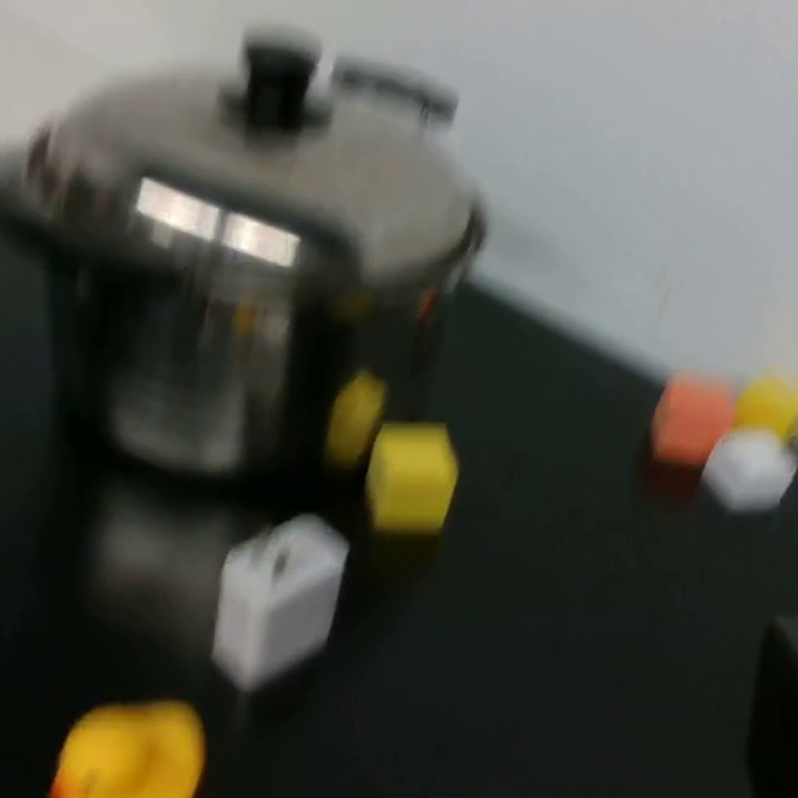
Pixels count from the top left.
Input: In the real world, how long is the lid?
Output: 208 millimeters.
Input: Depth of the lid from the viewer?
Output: 450 millimeters.
